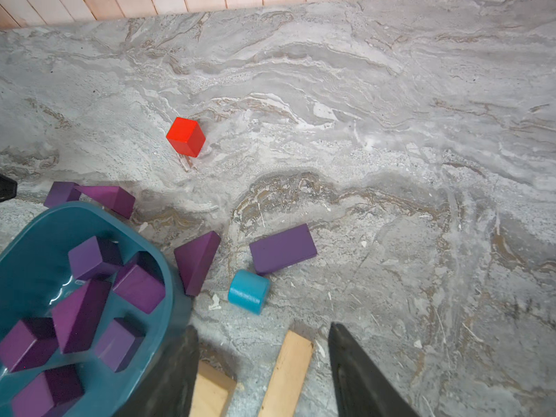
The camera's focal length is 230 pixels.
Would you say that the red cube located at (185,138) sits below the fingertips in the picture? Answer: No.
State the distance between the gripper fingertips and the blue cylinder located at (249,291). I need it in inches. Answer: 4.2 inches.
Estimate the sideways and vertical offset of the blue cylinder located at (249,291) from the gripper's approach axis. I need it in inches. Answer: Left by 0.6 inches and down by 2.5 inches.
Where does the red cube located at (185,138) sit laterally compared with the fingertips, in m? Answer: Left by 0.096 metres.
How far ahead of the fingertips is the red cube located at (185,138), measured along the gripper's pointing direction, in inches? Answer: 8.3 inches.
